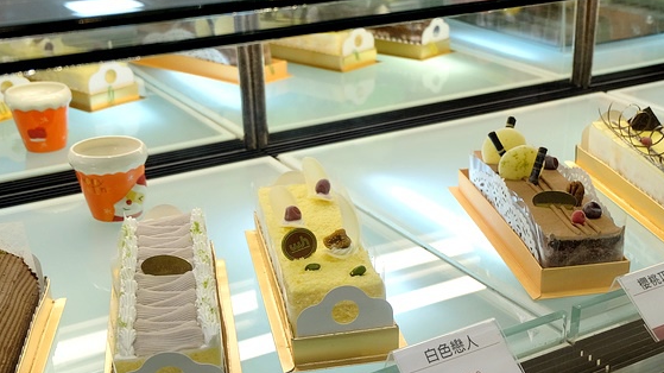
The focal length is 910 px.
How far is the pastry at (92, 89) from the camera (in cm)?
134.3
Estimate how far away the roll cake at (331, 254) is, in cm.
75.8
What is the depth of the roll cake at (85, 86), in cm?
134.3
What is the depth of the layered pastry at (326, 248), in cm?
78.6
